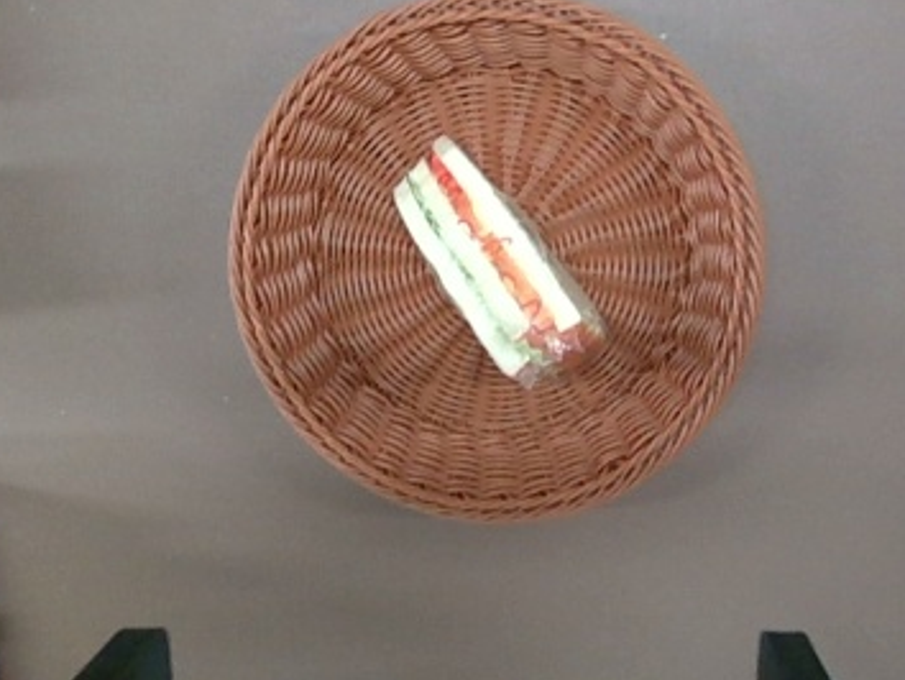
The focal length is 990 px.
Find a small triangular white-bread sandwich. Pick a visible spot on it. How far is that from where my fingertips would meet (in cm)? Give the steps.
Where the fingertips would meet: pixel (472, 645), depth ≈ 16.3 cm
Small triangular white-bread sandwich: pixel (520, 300), depth ≈ 48.0 cm
Ahead = object depth - fingertip depth = 48.0 - 16.3 = 31.7 cm
Right of the fingertips ≈ -0.1 cm
Down from the fingertips ≈ -6.6 cm
Straight-line distance = sqrt(ahead^2 + right^2 + down^2) = sqrt(31.7^2 + (-0.1)^2 + (-6.6)^2) = 32.4 cm
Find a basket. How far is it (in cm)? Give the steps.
Location: (576, 111)
Opposite edges: (231, 255), (763, 255)
Size in pixels = 763 - 231 = 532 px
True size ≈ 29.0 cm
Distance from the camera = focal length * true size / size in pixels = 990 * 29.0 / 532 = 54.0 cm
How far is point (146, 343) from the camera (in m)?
0.608
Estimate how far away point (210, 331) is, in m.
0.607
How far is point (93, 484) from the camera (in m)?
0.626
